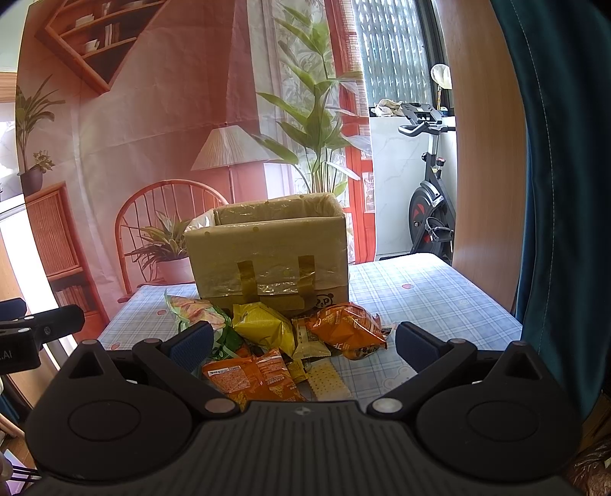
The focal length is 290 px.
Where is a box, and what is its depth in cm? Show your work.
Pixel: (281, 252)
Endpoints: (193, 270), (346, 248)
Size in pixels = sqrt((346 - 193)^2 + (270 - 248)^2) = 155 px
Actual size ≈ 29.5 cm
Depth = focal length * actual size / size in pixels = 290 * 29.5 / 155 = 55.2 cm
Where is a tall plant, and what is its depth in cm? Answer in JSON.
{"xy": [315, 128], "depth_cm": 85.6}
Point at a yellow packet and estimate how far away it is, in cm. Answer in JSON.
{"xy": [255, 321], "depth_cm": 44.4}
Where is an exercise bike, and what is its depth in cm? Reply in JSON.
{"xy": [431, 209], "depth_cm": 143.7}
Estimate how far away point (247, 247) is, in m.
0.50
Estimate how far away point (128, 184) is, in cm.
72.7
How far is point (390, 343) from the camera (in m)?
0.48
